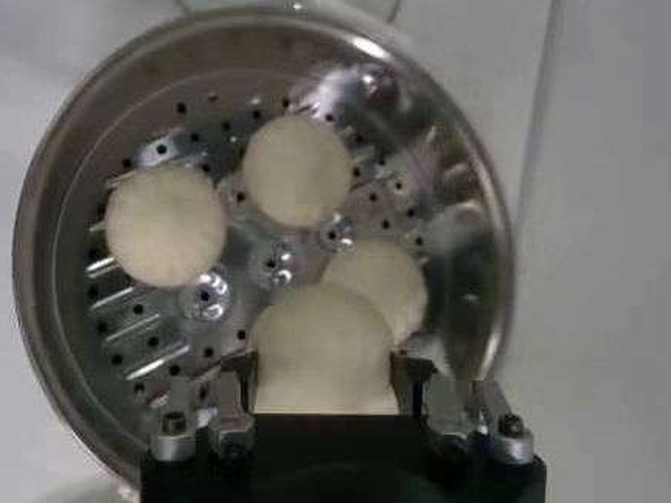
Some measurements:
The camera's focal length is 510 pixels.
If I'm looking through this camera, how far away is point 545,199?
Around 57.8 cm
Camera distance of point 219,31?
Around 30.8 cm
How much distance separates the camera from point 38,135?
Around 44.8 cm
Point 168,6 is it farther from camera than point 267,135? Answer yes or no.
Yes
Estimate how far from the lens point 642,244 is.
Around 57.3 cm
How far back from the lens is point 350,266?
Around 33.3 cm
